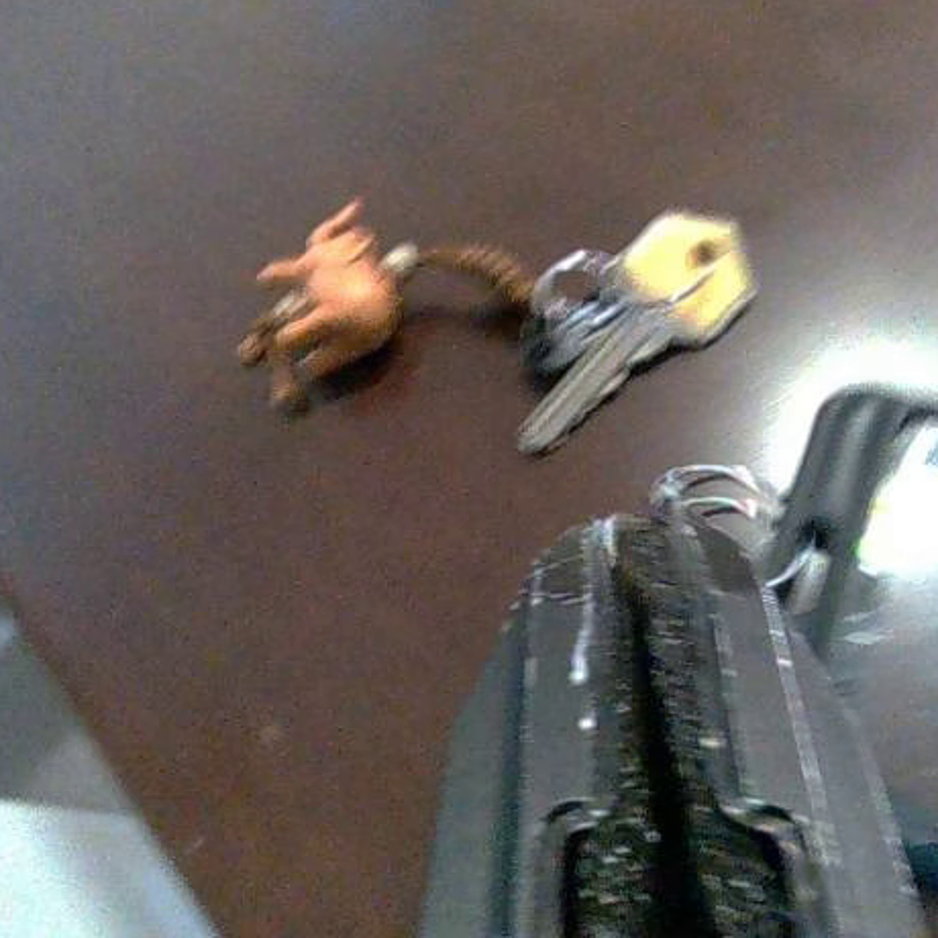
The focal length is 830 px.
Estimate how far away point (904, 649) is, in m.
0.115
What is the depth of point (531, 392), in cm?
15.7
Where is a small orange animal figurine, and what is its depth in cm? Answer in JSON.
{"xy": [337, 315], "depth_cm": 15.8}
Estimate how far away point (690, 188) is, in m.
0.171
